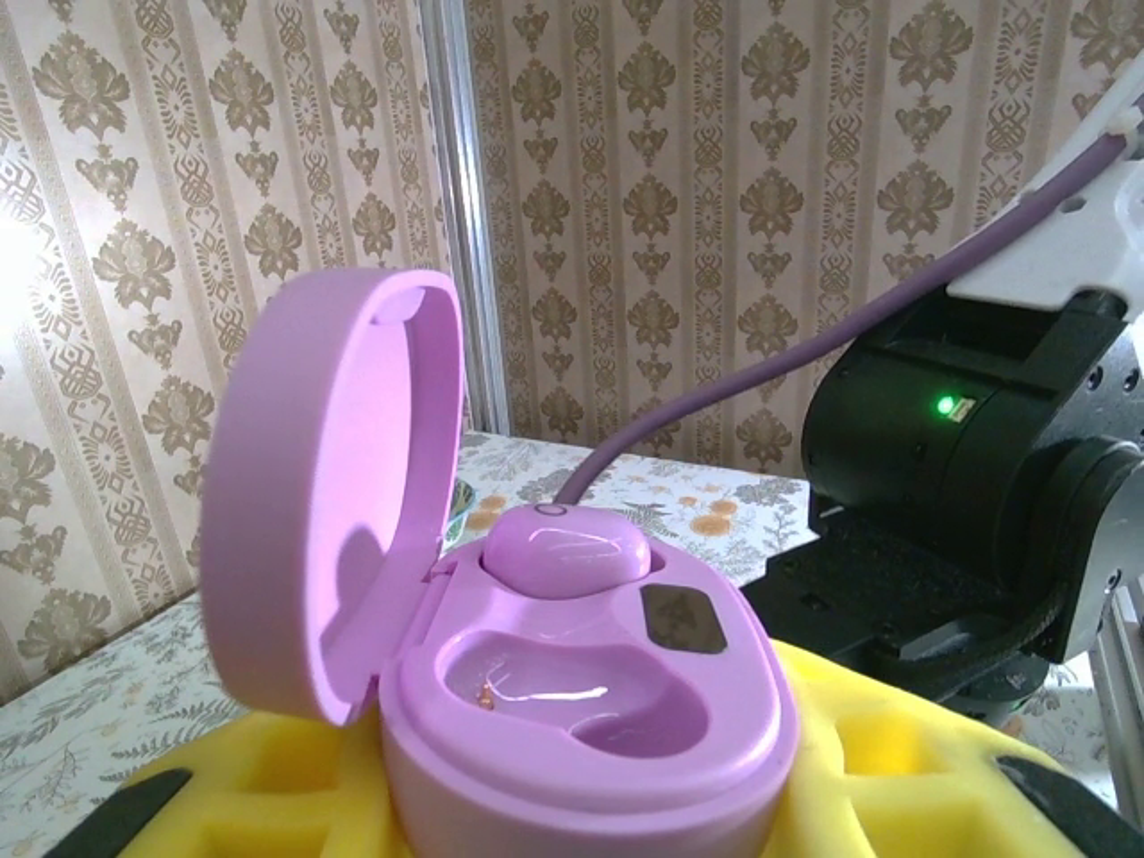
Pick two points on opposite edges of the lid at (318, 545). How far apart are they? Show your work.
Real span: about 3.8 cm
Edges: (290, 714), (364, 271)
Span in the image = sqrt((364 - 290)^2 + (714 - 271)^2) = 449 px
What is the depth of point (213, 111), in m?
0.624
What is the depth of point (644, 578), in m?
0.086
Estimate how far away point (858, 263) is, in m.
0.721
